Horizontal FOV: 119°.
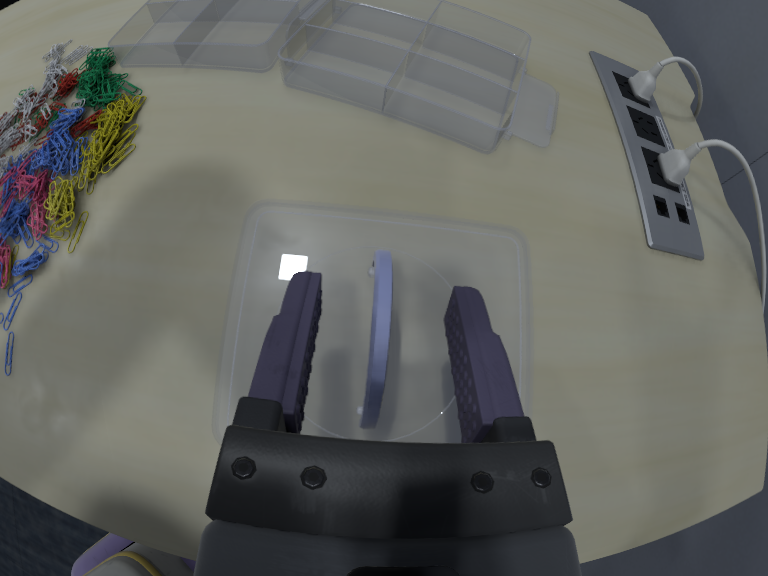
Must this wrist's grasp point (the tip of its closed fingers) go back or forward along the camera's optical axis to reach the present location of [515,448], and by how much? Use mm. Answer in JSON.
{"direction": "back", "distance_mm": 62}

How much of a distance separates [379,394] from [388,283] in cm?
3.9

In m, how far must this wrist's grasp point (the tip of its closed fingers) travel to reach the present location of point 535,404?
0.105

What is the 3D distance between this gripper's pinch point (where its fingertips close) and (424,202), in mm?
86

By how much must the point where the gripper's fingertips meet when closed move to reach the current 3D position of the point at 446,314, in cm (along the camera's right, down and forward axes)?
(2.2, 0.7, 0.3)

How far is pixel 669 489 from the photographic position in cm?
16.4

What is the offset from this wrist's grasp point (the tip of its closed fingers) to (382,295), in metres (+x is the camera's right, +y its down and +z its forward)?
(-0.001, -0.001, -0.005)

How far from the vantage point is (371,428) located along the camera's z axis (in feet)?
0.464

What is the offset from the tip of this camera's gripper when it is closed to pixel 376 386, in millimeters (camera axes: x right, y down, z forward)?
(-3, 30, -8)

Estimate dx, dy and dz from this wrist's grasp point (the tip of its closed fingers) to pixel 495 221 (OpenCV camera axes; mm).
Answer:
(62, -40, 68)

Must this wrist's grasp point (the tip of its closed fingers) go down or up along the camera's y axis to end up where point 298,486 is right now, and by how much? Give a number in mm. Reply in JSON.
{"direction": "down", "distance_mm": 32}

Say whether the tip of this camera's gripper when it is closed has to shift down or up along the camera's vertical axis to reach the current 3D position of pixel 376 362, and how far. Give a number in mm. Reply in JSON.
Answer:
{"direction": "down", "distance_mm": 22}

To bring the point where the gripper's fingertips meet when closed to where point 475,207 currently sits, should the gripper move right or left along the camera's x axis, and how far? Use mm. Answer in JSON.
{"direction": "right", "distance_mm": 51}

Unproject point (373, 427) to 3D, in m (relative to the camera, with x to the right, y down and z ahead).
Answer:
(-0.004, 0.055, 0.139)

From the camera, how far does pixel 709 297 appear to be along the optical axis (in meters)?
0.205

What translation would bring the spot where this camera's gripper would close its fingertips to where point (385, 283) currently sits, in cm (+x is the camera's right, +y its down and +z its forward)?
(0.0, -0.5, -0.2)

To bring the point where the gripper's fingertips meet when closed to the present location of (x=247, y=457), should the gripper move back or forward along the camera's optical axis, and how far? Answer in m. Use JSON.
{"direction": "back", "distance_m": 0.070}

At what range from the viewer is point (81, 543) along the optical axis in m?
0.654
